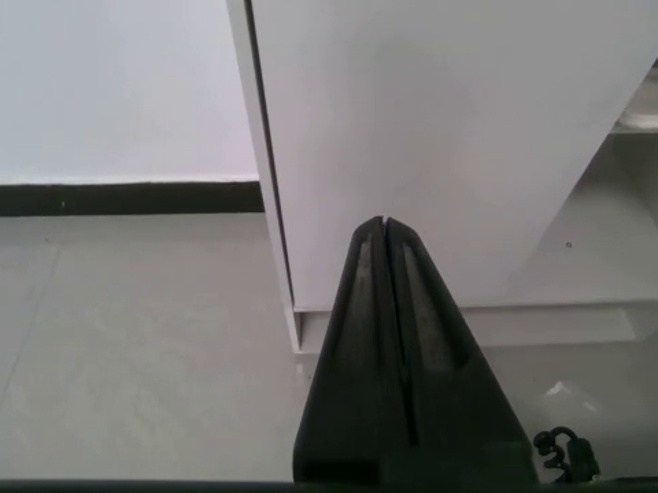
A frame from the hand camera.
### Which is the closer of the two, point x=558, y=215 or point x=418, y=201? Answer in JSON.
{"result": "point x=418, y=201"}

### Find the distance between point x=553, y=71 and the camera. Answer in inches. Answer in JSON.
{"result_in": 11.7}

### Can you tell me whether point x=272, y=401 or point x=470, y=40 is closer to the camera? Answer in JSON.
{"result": "point x=470, y=40"}

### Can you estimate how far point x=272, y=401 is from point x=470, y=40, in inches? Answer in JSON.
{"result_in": 21.1}

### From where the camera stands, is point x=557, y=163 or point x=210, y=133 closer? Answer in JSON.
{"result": "point x=557, y=163"}

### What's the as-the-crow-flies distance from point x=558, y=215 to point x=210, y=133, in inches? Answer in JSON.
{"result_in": 21.0}

